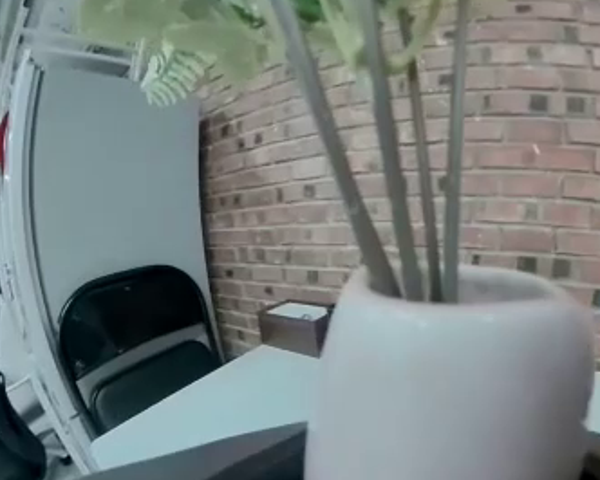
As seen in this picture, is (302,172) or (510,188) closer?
(510,188)

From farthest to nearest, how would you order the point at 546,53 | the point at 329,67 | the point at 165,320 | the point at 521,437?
1. the point at 165,320
2. the point at 329,67
3. the point at 546,53
4. the point at 521,437

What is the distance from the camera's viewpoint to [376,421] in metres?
0.043

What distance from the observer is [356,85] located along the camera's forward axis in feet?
2.137

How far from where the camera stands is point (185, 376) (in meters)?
0.794

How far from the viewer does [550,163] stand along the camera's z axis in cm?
38.8

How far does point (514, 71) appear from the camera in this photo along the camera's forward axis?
1.382 feet

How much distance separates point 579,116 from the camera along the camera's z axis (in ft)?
1.123

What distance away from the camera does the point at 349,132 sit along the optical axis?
672 millimetres

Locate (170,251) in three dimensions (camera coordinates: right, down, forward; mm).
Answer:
(-393, 26, 868)

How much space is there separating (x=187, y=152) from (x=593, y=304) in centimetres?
118.4

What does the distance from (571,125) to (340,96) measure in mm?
539

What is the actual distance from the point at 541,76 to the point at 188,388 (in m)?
1.000

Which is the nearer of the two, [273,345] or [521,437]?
[521,437]

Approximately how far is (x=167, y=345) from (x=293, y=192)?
57.2cm

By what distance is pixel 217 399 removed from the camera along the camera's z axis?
51.9cm

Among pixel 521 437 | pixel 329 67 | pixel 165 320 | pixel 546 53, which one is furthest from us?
pixel 165 320

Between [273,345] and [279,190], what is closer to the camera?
[273,345]

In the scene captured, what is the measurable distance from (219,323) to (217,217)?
409 mm

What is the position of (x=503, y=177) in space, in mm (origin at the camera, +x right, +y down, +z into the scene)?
(394, -147, 452)

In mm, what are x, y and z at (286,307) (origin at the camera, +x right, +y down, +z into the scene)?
(-44, 190, 790)

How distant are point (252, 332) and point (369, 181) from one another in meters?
0.666

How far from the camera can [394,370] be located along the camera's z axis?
1.69 inches
